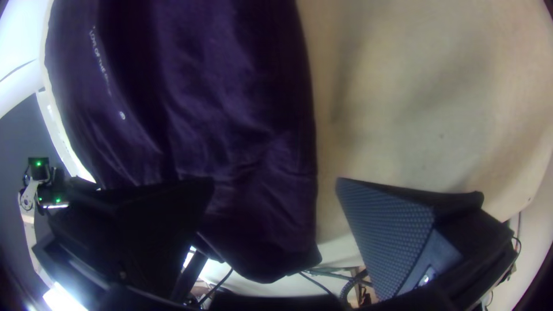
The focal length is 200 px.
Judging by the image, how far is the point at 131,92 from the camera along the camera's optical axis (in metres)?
0.134

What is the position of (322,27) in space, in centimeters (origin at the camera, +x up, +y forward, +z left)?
(5.9, 9.9, -2.6)

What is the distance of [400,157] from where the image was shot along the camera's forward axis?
0.124 metres

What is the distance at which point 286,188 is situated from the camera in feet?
0.454

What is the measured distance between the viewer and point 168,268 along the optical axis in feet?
0.193

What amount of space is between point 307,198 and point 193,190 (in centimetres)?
8.5

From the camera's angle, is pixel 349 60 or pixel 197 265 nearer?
pixel 349 60

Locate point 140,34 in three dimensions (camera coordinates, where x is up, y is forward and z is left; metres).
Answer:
(0.079, 0.118, 0.110)

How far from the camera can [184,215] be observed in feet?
0.244

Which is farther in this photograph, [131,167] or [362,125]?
[131,167]

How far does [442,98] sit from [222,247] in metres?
0.222

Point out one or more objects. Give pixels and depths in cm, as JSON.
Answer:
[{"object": "shirt", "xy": [247, 144], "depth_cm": 12.4}]

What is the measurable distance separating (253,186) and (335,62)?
0.107m

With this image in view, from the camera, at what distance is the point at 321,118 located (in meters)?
0.127

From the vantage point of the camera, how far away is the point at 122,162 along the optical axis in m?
0.189

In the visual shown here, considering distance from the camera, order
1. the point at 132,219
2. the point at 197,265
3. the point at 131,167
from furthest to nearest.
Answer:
the point at 197,265, the point at 131,167, the point at 132,219

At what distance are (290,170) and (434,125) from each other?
0.352 feet

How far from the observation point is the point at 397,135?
11.7 centimetres
